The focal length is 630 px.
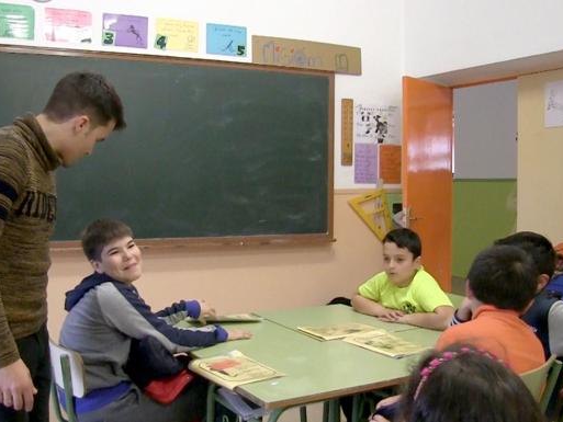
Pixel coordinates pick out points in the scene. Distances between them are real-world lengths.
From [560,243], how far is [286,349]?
2620 millimetres

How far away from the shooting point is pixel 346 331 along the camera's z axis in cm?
255

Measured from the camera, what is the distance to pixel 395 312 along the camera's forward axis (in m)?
2.82

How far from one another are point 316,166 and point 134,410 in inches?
112

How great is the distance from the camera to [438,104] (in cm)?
501

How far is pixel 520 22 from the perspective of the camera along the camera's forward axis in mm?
4149

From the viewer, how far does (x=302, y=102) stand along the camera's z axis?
15.1 ft

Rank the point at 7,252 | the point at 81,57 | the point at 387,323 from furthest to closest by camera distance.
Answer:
the point at 81,57, the point at 387,323, the point at 7,252

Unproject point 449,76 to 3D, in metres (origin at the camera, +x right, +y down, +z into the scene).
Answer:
(1.28, -1.03, 4.81)

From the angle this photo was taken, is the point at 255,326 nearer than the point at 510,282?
No

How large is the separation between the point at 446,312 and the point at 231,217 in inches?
79.8

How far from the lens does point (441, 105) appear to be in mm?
5041

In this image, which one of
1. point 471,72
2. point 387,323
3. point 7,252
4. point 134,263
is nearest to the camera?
point 7,252

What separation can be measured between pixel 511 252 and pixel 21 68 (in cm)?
304

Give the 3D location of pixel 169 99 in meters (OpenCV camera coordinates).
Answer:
(-0.74, -0.74, 4.11)

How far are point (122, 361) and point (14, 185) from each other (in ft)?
2.89

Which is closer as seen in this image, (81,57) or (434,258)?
(81,57)

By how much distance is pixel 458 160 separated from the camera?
7.80 m

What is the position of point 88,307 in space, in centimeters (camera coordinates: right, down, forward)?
(-66, 33, 213)

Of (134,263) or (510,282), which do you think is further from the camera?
(134,263)

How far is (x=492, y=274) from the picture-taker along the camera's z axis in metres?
1.77

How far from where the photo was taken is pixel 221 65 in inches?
168

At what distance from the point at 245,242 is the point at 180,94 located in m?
1.11
